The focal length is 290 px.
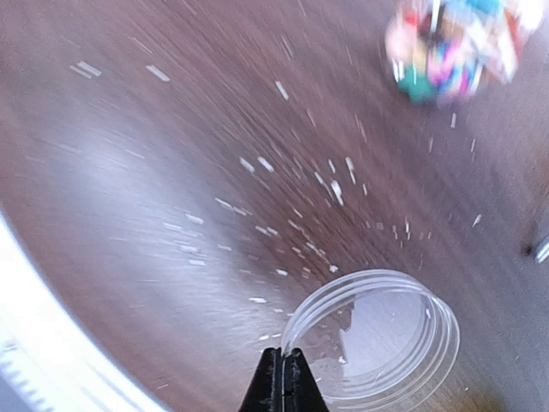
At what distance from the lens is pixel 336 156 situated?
0.153 meters

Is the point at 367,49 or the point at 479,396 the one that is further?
the point at 479,396

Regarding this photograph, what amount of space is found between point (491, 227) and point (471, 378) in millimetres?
128

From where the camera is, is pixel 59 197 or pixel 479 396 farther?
pixel 479 396

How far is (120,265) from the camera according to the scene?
0.495ft

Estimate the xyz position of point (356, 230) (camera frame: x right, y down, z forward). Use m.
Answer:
(0.043, 0.015, 0.157)

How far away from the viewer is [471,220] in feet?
0.528

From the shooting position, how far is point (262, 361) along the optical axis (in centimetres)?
8.0

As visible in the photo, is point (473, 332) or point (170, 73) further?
point (473, 332)

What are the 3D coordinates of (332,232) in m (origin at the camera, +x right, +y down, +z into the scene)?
(0.029, 0.015, 0.156)

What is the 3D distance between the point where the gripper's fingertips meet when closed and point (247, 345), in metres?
0.075

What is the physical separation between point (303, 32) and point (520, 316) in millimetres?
269

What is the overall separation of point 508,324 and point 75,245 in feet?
1.052

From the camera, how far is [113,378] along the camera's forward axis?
0.156 metres

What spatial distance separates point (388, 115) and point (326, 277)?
98 millimetres

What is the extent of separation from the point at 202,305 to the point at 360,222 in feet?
0.330

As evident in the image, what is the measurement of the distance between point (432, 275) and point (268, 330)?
10.6 centimetres

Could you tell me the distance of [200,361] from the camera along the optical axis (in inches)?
6.20

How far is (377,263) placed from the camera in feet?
0.521

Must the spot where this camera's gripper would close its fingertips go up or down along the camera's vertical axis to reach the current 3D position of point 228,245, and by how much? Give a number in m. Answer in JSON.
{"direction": "up", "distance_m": 0.032}

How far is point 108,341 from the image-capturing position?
0.154m

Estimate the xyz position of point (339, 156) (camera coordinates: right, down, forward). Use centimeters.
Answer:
(3.3, -2.5, 15.3)

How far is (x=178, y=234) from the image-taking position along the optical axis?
0.497 feet

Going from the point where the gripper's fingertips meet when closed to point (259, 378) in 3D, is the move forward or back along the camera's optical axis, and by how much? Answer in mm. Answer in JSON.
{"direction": "back", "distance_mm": 21}

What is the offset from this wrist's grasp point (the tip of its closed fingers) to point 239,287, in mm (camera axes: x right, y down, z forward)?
(-23, -8, 63)
